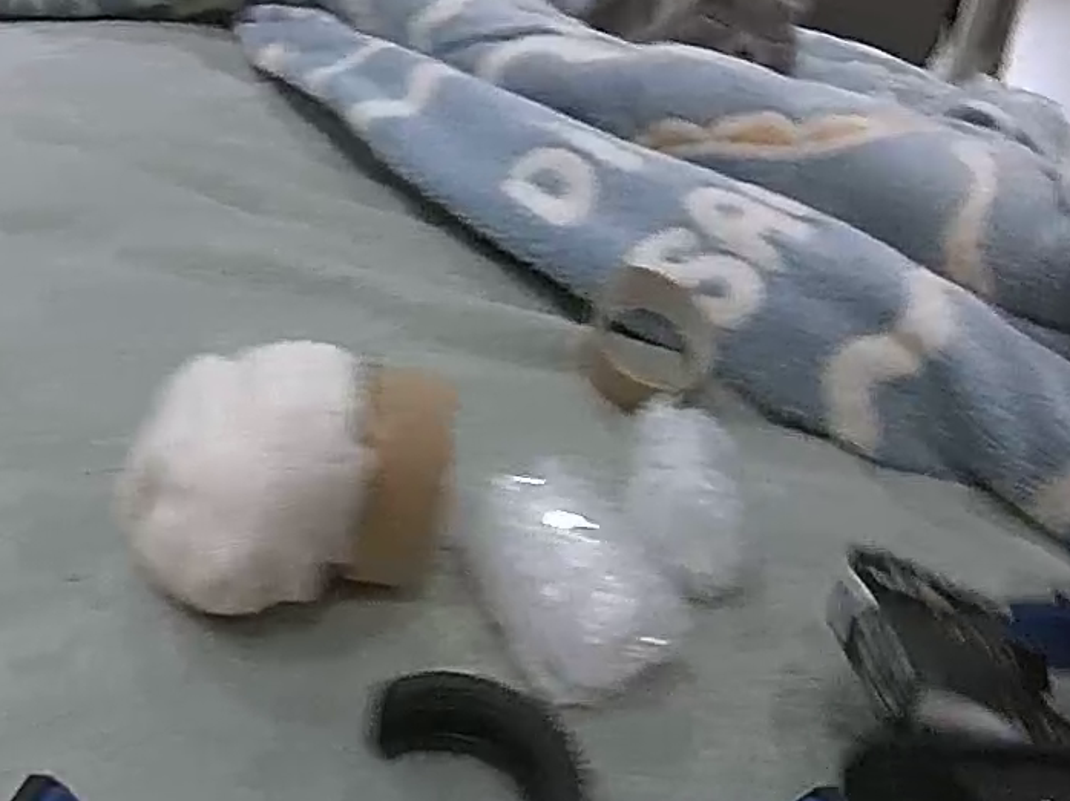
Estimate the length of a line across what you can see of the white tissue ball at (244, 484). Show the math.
Actual span ≈ 5.9 cm
Edges: (228, 356), (260, 610)
Span in pixels = √((260 - 228)² + (610 - 356)²) = 256 px
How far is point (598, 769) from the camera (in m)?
0.195
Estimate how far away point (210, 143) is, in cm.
48.6
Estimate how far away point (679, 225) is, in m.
0.346
